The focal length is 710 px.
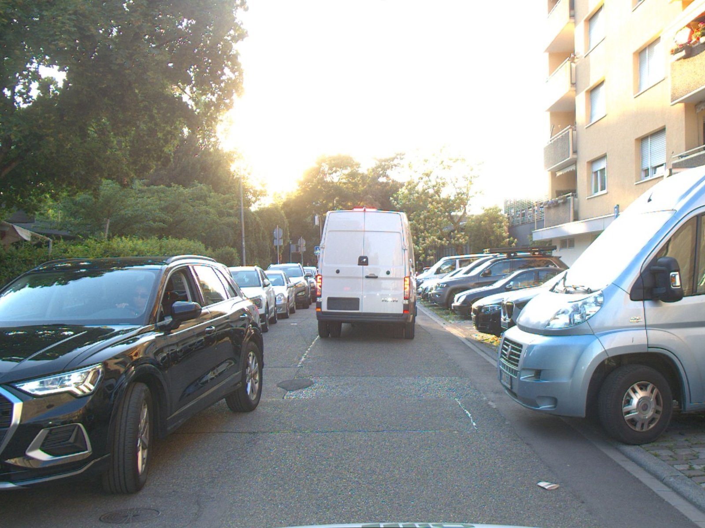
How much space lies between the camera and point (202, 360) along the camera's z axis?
601 cm

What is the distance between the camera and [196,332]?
5989 millimetres

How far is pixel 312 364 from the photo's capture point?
11.2m

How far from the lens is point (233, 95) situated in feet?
60.7

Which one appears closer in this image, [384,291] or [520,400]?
[520,400]

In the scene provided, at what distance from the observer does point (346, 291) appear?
14.2 meters

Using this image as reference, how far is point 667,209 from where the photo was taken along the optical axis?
648 cm

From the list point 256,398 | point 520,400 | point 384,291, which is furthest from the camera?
point 384,291

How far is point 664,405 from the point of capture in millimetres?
7305

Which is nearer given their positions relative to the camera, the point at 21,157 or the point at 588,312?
the point at 588,312

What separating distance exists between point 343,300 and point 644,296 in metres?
8.58

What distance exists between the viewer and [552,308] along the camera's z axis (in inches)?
266

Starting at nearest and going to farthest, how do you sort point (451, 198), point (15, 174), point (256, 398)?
point (256, 398) → point (15, 174) → point (451, 198)

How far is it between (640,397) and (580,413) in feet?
1.70

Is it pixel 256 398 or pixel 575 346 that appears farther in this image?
pixel 256 398

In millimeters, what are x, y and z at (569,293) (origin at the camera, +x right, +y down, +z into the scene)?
(2119, 276, 6887)

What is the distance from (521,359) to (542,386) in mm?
560

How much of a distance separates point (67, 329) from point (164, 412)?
89 centimetres

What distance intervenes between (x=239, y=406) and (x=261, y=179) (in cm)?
7384

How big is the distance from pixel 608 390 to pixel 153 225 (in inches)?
1198

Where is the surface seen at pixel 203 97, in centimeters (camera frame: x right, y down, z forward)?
(-393, -421, 1892)

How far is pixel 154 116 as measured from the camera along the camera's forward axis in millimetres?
18081

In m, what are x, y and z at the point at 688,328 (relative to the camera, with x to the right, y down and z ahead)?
(2.93, 0.54, 6.10)
